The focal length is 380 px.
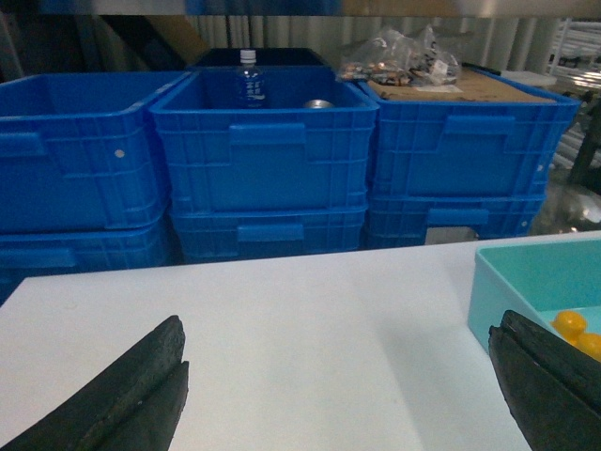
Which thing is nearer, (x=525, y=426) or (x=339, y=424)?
(x=525, y=426)

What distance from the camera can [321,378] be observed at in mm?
385

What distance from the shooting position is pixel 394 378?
385mm

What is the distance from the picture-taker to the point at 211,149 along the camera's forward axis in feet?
1.748

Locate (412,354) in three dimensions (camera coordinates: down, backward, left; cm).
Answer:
(13.0, -41.2, -11.2)

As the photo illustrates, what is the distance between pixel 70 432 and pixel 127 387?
0.012 metres

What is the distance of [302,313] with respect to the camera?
472mm

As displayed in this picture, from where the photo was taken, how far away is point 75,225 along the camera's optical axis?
20.66 inches

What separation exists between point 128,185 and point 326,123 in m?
0.281

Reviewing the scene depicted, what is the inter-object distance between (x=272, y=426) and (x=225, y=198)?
0.340m

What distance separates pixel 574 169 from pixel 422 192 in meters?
1.193

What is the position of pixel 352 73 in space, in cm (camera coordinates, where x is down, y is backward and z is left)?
(-31.6, -74.2, -8.4)

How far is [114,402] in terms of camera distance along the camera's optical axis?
0.230ft

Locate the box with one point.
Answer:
(526,272)

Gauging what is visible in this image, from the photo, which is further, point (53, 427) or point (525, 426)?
point (525, 426)

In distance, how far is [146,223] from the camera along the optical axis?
53.7 cm

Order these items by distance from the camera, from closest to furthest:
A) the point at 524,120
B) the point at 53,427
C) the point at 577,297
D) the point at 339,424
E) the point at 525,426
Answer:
the point at 53,427, the point at 525,426, the point at 339,424, the point at 577,297, the point at 524,120

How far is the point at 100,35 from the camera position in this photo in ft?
3.558
